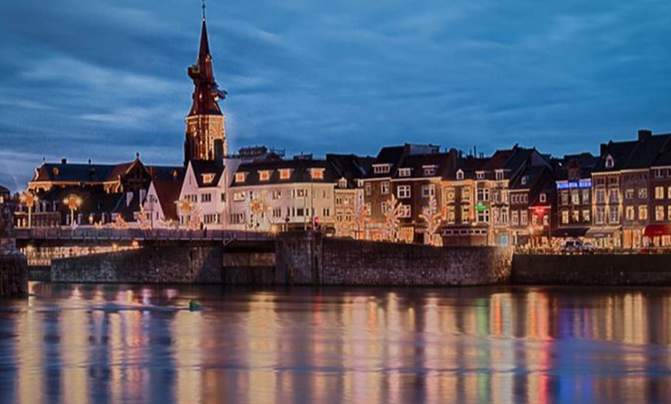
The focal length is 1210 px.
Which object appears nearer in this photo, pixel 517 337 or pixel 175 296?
pixel 517 337

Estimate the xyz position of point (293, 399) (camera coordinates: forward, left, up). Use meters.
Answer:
(30.61, 1.08, -4.99)

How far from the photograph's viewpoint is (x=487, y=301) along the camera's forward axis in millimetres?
69627

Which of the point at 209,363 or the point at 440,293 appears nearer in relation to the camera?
the point at 209,363

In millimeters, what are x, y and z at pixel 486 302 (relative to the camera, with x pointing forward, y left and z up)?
(68752, -8588, -5709)

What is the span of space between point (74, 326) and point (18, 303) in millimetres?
16878

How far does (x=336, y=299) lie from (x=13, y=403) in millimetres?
43735

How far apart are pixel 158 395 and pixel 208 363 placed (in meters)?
7.10

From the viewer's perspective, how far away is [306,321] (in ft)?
182

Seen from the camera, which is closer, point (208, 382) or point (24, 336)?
point (208, 382)

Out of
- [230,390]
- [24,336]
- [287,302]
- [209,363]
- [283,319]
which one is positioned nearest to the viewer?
[230,390]

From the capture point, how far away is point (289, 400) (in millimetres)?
30300

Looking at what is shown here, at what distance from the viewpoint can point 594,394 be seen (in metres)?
31.5

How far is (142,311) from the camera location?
207 ft

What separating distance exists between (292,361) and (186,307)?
2802 centimetres

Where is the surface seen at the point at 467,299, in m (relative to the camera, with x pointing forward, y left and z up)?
(71.57, -7.82, -5.78)

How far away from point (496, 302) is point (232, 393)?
39.0 meters

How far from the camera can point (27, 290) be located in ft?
254

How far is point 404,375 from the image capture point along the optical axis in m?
35.1

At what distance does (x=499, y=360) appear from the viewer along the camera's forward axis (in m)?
39.3

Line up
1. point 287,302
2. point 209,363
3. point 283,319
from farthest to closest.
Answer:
point 287,302 → point 283,319 → point 209,363

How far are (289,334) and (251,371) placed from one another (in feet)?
39.8

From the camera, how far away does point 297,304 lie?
225 feet
